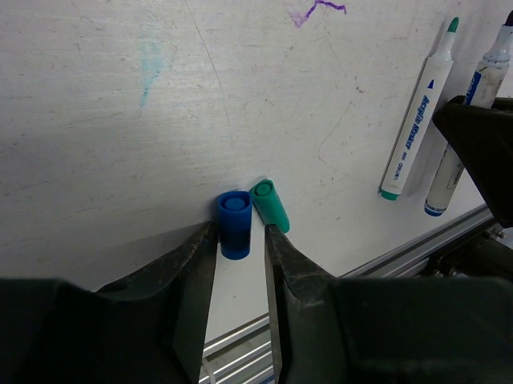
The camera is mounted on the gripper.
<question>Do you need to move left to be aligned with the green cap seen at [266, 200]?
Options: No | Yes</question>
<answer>No</answer>
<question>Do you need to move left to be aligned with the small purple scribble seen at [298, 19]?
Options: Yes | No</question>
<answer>No</answer>
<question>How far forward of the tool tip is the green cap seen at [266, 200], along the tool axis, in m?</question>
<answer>0.010 metres</answer>
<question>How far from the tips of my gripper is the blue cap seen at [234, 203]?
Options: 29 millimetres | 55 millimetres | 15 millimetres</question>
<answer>15 millimetres</answer>
